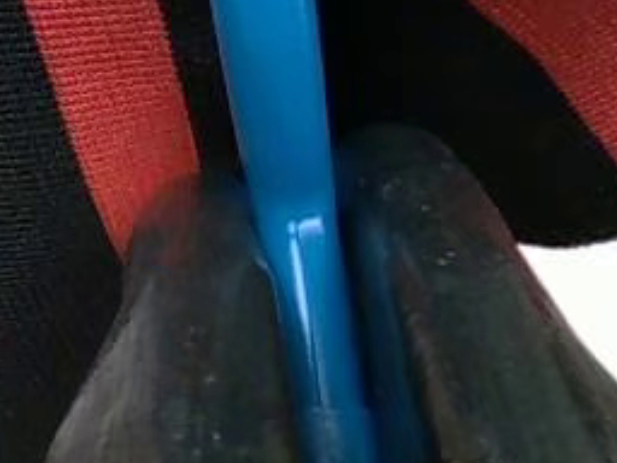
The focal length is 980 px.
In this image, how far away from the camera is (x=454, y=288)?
69mm

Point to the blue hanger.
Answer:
[261, 15]

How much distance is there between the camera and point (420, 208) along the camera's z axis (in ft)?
0.257

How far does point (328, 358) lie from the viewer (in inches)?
2.96

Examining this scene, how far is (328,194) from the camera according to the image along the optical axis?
0.084 m

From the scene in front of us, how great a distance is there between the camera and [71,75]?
91 mm

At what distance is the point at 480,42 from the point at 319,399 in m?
0.042

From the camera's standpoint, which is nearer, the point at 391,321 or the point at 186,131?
the point at 391,321

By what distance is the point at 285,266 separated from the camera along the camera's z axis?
0.261ft

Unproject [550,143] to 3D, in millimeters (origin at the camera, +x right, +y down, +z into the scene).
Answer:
(24, -9, 102)

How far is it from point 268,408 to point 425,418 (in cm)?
1.0

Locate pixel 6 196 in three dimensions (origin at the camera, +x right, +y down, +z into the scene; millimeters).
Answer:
(-32, -4, 100)

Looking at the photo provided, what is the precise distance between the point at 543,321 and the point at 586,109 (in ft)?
0.123

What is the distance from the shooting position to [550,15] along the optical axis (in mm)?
94

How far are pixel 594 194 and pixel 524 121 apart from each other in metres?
0.011

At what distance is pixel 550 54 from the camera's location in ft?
0.315
